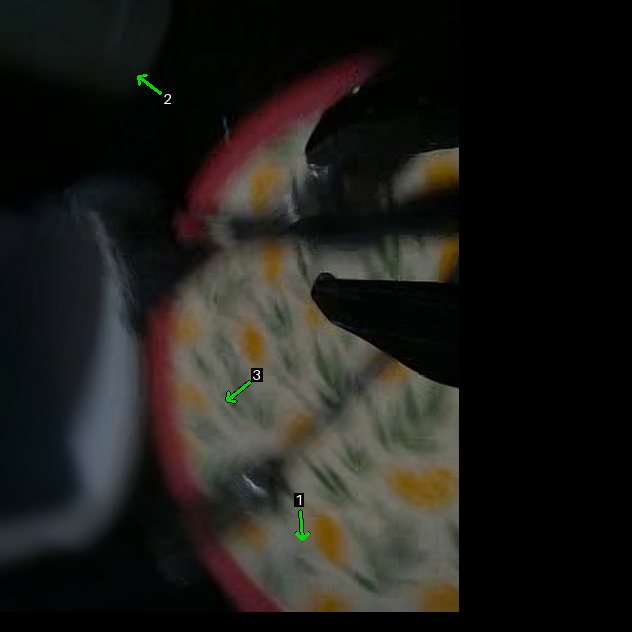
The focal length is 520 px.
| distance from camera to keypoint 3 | 0.243 m. |
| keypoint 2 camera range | 0.313 m. |
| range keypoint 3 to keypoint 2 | 0.208 m. |
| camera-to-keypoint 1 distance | 0.210 m. |
